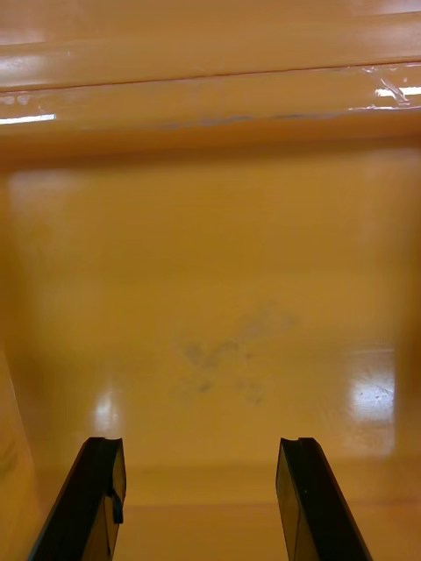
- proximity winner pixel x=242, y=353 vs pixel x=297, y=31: Pixel x=297, y=31.
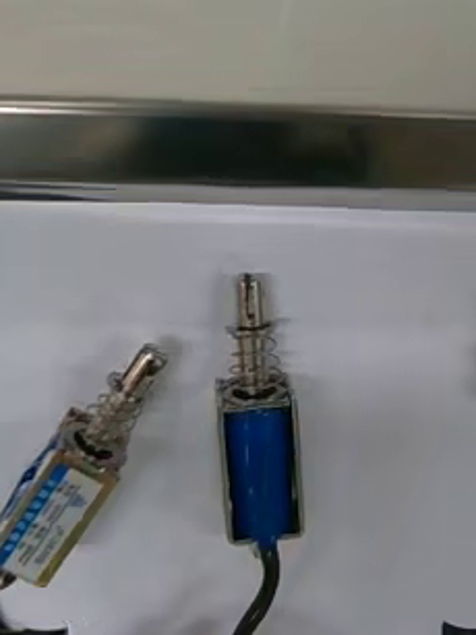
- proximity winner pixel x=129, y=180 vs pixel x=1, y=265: Pixel x=129, y=180.
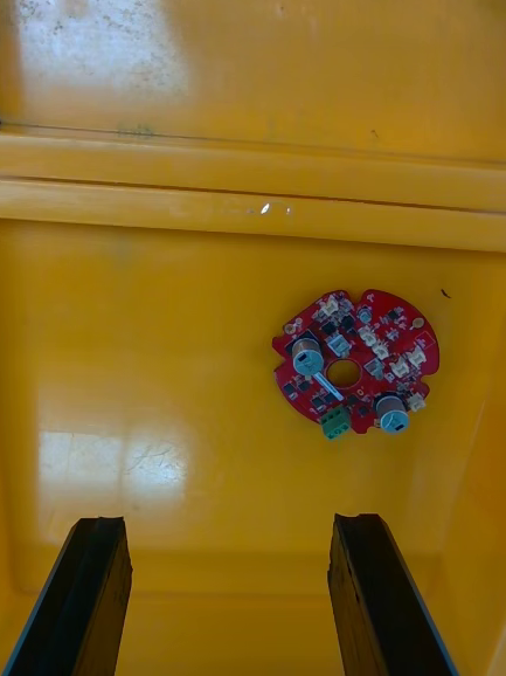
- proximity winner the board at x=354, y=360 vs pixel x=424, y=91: Pixel x=424, y=91.
